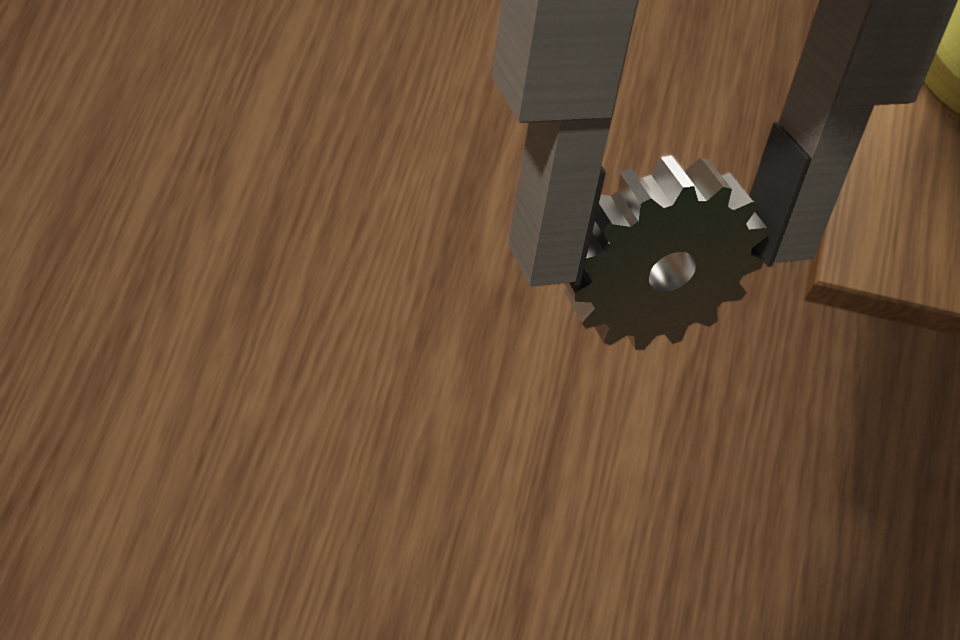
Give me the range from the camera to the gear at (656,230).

approximately 0.9ft

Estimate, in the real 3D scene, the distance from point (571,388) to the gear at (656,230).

approximately 4.3ft

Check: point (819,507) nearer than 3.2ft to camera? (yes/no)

no

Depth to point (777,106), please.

approximately 5.8ft

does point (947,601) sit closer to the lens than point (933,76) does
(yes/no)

no

